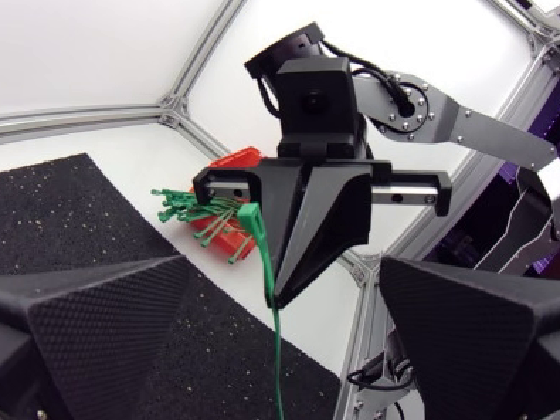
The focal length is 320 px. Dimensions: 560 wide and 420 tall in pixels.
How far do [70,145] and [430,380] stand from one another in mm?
645

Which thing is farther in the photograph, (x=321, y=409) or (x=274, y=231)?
(x=321, y=409)

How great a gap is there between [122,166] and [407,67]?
654 mm

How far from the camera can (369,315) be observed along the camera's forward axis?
61.3 centimetres

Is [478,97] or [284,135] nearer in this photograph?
[284,135]

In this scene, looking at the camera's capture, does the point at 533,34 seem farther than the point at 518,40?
No

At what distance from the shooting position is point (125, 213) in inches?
18.60

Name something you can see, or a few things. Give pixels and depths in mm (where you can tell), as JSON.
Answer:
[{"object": "red box", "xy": [244, 158], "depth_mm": 668}, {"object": "tie", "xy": [275, 359]}]

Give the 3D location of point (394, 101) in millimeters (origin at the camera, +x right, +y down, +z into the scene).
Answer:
(106, -98, 269)

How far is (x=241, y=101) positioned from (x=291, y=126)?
645 mm

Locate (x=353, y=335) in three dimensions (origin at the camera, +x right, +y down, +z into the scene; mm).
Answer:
(139, 242, 572)

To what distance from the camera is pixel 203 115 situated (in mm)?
839

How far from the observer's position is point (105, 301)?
0.202 ft

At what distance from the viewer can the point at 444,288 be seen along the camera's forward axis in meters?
0.068

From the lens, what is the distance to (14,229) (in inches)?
12.16

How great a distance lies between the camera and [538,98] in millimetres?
527

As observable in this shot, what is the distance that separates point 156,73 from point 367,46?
1.713 ft

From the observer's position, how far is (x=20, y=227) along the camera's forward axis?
31.8 cm
